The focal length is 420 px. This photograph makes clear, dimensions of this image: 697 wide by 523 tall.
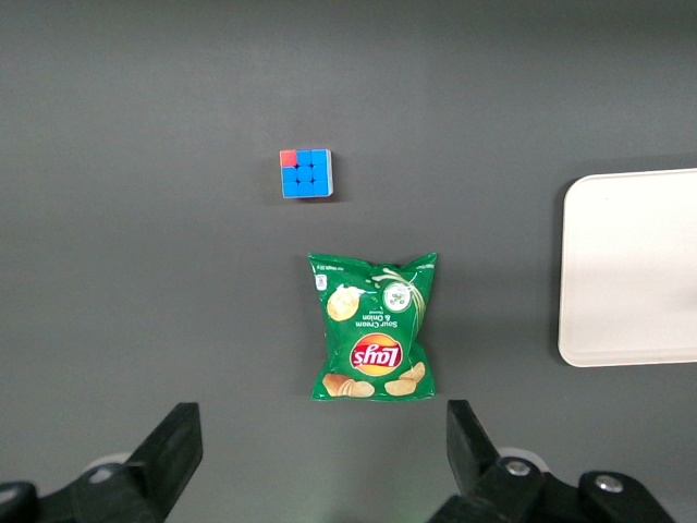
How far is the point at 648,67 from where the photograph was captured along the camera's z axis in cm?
50.9

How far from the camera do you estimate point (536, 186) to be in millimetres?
540

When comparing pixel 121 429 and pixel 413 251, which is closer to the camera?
pixel 413 251

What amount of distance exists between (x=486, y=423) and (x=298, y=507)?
31.6 centimetres

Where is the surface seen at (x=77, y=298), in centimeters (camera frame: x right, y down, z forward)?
(-37.9, 4.3, 58.1)

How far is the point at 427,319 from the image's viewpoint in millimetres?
588

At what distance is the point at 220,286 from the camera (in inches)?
22.71

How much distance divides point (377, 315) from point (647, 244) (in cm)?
36.9

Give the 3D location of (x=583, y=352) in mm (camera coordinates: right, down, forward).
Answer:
(322, 118, 584)

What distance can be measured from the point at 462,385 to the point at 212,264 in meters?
0.389

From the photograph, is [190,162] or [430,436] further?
[430,436]

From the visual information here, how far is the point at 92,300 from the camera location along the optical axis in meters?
0.581

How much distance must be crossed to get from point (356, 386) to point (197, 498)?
335mm

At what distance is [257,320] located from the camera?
0.588 m

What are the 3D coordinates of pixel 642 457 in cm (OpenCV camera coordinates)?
(43.2, 28.2, 62.5)

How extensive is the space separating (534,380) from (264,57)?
56.3 centimetres

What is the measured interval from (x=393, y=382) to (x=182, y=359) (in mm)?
300

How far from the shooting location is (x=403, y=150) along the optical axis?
1.751ft

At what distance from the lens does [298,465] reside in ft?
2.081

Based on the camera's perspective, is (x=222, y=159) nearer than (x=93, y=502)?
No

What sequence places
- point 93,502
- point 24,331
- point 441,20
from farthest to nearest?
point 24,331 > point 441,20 > point 93,502

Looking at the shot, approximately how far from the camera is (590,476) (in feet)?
0.311

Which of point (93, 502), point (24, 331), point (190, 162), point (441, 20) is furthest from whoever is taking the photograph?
point (24, 331)
